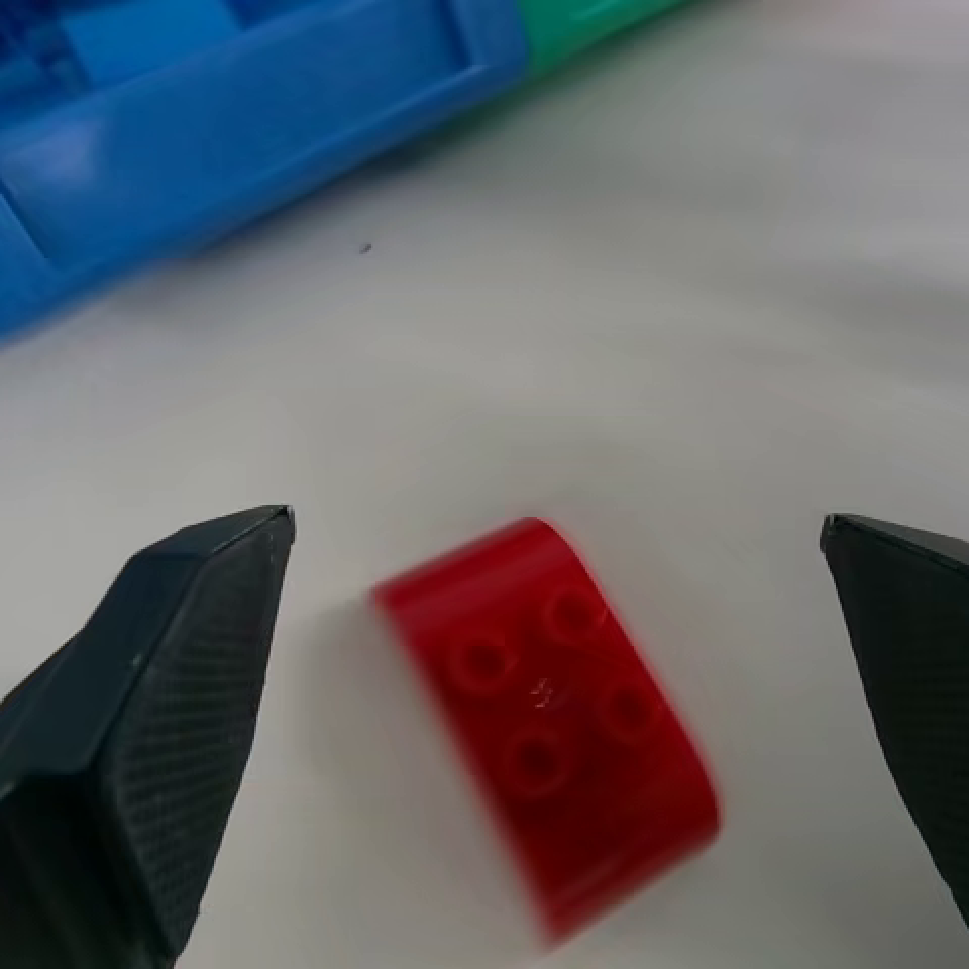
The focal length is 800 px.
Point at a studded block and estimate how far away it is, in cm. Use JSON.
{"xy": [556, 715], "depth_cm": 11.2}
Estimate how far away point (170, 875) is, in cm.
6.5
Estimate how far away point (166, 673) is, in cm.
6.5
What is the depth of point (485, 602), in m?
0.12
